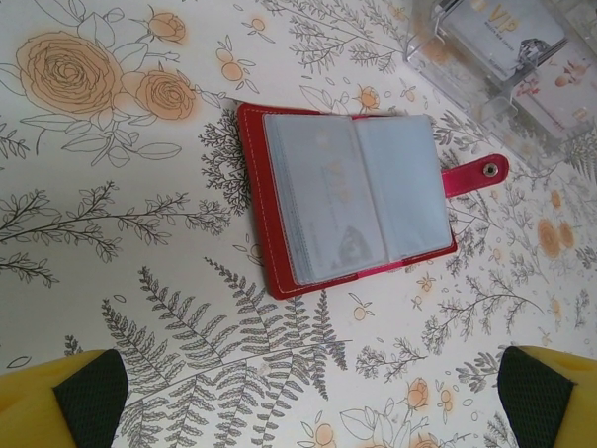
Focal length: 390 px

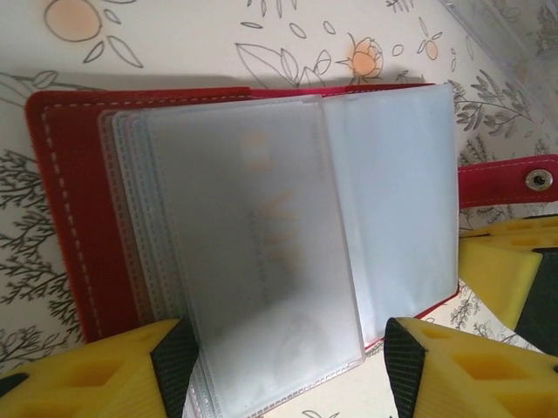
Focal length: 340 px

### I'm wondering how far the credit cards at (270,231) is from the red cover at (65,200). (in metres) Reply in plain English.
The credit cards at (270,231) lie at a distance from the red cover at (65,200) of about 0.055 m.

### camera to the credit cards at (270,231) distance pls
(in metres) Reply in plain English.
In camera coordinates, the credit cards at (270,231) have a depth of 0.106 m.

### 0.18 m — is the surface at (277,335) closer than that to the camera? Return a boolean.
True

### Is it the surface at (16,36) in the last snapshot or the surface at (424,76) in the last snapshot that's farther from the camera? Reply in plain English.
Comparing the surface at (424,76) in the last snapshot and the surface at (16,36) in the last snapshot, the more distant object is the surface at (424,76) in the last snapshot.

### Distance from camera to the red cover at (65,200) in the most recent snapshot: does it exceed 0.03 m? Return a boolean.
True

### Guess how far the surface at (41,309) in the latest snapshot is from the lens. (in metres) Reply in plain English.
The surface at (41,309) in the latest snapshot lies at roughly 0.083 m from the camera.

